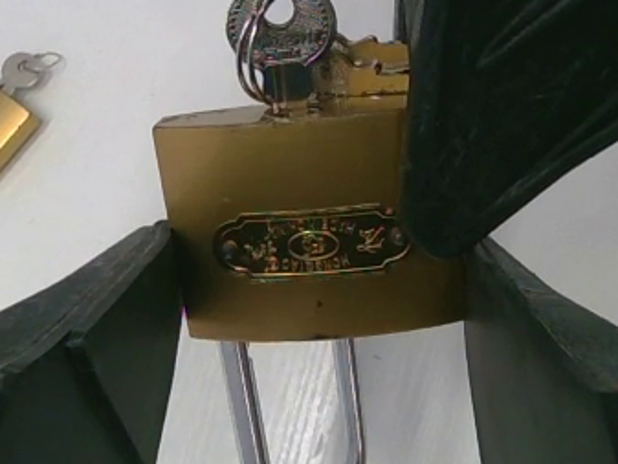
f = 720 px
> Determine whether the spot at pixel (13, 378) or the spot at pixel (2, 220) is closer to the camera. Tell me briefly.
the spot at pixel (13, 378)
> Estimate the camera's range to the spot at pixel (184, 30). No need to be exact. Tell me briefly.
Roughly 13 inches from the viewpoint.
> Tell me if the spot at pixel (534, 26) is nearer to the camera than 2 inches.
No
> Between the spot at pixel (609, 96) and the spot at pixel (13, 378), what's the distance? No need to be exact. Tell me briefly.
Best guess: 4 inches.
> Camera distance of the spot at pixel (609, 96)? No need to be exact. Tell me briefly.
Around 4 inches.
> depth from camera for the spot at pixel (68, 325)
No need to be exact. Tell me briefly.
About 4 inches.
